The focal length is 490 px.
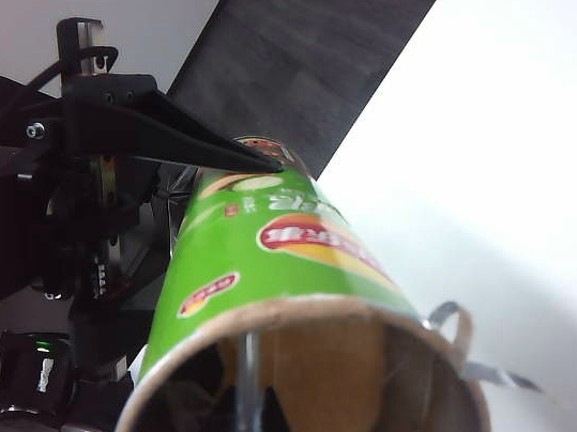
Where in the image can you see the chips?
(343, 400)

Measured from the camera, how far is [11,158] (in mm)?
212

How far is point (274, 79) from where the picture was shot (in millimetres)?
2410

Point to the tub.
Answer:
(267, 238)

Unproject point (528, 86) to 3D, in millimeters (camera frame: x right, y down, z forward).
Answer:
(203, -110, 409)

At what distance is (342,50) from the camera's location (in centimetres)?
204.5

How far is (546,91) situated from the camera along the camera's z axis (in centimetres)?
39.3

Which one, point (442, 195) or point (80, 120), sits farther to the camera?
point (442, 195)

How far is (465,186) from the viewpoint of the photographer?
41.9 centimetres

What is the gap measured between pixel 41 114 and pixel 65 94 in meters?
0.02

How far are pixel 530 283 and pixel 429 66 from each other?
26.4cm

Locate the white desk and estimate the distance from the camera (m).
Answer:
(504, 165), 0.397 m

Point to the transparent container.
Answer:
(249, 373)

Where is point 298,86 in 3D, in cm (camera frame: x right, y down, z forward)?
(4.4, -59.5, 221.2)

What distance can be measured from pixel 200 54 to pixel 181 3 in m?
0.49

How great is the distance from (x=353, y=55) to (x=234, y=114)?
33.95 inches

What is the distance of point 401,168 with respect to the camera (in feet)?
1.59

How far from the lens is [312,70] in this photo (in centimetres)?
217.1

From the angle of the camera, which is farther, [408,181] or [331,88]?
[331,88]

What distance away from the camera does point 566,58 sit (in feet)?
1.28

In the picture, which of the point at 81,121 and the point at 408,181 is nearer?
the point at 81,121
